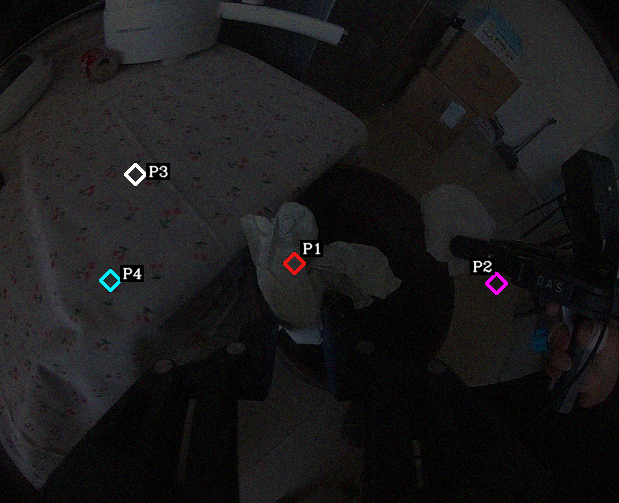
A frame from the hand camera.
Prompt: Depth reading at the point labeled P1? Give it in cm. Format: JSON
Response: {"result_cm": 11.0}

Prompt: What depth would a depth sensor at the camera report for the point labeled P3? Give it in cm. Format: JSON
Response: {"result_cm": 16.0}

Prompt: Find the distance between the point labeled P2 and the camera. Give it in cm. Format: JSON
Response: {"result_cm": 74.2}

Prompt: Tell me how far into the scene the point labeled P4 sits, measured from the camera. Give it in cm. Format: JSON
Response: {"result_cm": 12.1}

